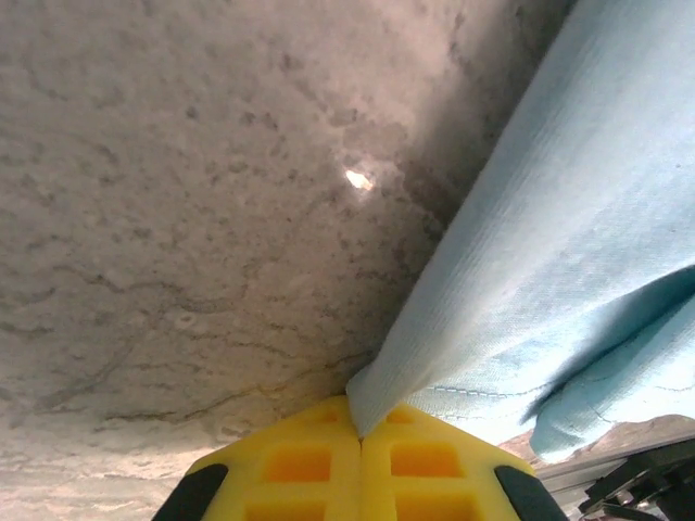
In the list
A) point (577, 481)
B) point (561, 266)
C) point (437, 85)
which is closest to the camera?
point (437, 85)

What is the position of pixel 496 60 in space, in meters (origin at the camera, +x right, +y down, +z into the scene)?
(0.017, -0.024, 0.050)

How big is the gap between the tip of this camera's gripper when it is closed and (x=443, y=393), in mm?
22

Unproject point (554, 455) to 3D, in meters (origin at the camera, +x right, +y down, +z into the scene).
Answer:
(0.065, 0.063, 0.136)

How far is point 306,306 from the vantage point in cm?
6.8

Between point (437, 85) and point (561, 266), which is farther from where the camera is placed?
point (561, 266)

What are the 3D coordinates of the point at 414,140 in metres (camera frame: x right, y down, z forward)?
(0.008, -0.015, 0.054)

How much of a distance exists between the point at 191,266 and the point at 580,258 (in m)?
0.066

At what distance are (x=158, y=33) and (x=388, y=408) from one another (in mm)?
66

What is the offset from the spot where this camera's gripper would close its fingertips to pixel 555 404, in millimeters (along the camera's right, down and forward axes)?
(57, 6, 29)

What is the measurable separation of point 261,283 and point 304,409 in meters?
0.040

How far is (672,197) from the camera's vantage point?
0.235ft

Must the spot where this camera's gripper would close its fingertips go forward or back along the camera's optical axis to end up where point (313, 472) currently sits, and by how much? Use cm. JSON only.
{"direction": "back", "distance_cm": 2.2}

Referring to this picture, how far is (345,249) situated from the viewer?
0.062m

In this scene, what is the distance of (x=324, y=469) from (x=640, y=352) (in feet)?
0.283

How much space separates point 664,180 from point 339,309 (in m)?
0.057

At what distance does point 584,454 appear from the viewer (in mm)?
220

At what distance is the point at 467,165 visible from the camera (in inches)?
2.37

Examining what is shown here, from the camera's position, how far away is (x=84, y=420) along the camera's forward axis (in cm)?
6.7

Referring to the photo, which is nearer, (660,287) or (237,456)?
(237,456)

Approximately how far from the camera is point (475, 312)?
0.071 metres

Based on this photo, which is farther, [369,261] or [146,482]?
[146,482]

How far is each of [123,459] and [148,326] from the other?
3.7 cm

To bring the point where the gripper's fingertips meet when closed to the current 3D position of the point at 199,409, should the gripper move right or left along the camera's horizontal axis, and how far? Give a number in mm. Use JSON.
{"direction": "left", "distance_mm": 29}

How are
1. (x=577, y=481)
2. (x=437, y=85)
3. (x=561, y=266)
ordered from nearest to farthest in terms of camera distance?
1. (x=437, y=85)
2. (x=561, y=266)
3. (x=577, y=481)

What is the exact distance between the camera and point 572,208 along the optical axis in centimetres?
6.3

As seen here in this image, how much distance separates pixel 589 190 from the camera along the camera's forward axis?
6.2 cm
